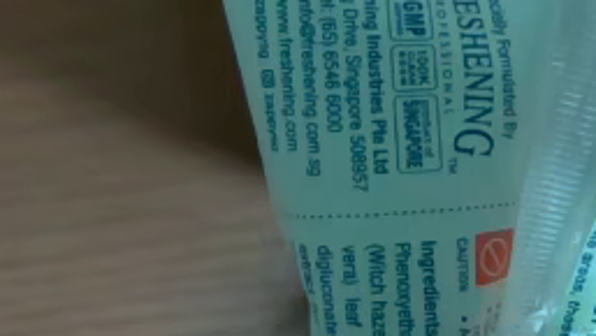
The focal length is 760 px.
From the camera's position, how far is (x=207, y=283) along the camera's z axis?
0.127 meters

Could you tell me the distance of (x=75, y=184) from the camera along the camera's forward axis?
0.124m

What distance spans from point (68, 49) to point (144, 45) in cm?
1.1

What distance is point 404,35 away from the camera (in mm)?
76

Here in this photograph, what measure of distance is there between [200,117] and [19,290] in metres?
0.045

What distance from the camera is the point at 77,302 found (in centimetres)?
13.2

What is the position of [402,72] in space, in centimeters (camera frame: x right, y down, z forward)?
(1.1, -1.0, 7.6)

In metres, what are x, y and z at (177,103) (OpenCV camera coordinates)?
(-0.018, -0.010, 0.117)

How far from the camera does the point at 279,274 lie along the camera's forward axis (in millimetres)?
124

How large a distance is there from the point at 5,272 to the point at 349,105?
0.080 meters

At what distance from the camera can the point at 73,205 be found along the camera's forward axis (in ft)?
0.412

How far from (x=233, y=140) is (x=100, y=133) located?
0.020 m

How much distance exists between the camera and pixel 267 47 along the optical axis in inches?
3.11

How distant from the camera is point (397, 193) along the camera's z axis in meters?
0.076

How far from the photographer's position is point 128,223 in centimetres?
12.5

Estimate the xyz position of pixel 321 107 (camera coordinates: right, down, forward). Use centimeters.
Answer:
(0.3, -0.6, 7.7)

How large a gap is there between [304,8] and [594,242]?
0.045m

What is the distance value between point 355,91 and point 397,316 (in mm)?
23
